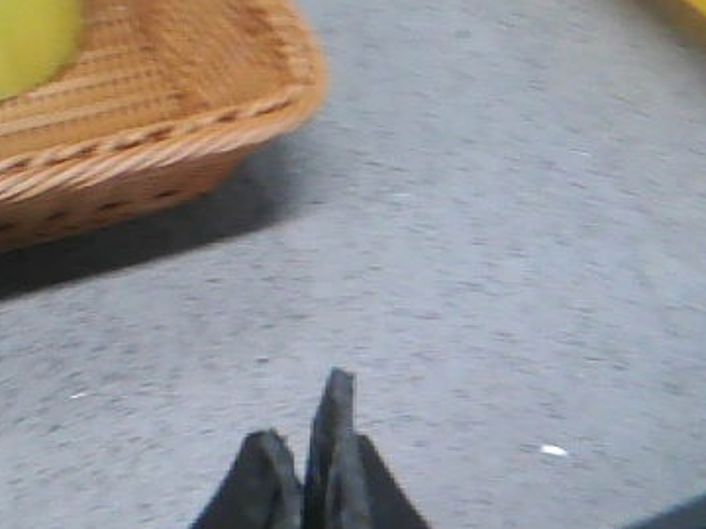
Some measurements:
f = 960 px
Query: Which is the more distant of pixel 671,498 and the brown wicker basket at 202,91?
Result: brown wicker basket at 202,91
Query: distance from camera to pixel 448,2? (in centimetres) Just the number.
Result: 48.4
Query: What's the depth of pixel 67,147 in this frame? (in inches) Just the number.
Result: 11.7
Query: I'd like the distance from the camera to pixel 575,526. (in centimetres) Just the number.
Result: 29.9
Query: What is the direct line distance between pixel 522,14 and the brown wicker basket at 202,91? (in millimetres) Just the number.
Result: 178
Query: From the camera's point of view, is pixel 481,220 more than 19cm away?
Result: yep
